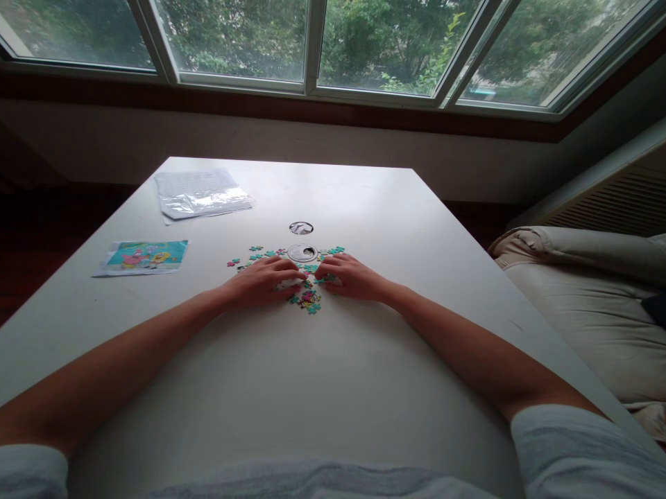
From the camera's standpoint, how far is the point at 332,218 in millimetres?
582

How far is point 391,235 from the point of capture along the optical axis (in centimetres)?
56.9

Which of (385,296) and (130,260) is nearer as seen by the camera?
(385,296)

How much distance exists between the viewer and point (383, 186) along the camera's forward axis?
0.761 metres

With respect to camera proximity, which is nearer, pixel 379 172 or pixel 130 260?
pixel 130 260

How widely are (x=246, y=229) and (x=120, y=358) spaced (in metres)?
0.365

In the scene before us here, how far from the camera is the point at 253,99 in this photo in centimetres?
108.0

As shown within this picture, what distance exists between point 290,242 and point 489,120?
1.617 m

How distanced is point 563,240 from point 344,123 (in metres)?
1.376

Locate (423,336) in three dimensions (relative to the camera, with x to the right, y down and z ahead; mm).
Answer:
(140, 183, 359)

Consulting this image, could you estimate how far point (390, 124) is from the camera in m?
1.280

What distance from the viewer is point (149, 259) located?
1.336 ft

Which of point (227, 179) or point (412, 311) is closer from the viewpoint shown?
point (412, 311)

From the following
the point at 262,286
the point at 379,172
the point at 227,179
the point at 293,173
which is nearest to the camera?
the point at 262,286

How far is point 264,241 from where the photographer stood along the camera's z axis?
19.19 inches

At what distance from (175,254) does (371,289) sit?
407 mm

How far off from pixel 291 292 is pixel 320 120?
135.9 cm

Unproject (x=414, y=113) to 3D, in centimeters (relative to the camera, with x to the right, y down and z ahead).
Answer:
(43.6, -98.9, 122.9)

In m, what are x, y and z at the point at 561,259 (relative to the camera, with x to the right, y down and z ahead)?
(1.115, 0.068, 1.191)

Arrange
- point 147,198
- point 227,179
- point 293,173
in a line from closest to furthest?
point 147,198
point 227,179
point 293,173

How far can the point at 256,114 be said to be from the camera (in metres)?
1.141

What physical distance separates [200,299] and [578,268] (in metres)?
1.829

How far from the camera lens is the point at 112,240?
425 mm
